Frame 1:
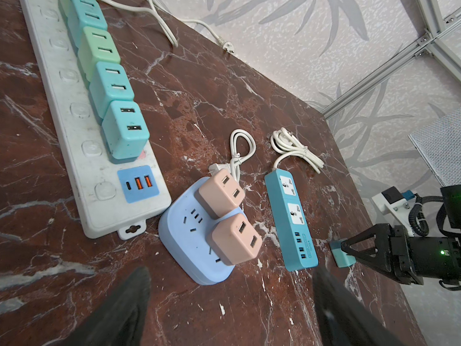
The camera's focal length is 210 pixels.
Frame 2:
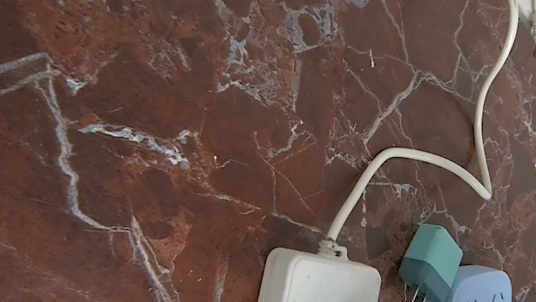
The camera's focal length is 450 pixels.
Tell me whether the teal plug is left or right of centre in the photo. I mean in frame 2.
right

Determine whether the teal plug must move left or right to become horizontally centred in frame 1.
right

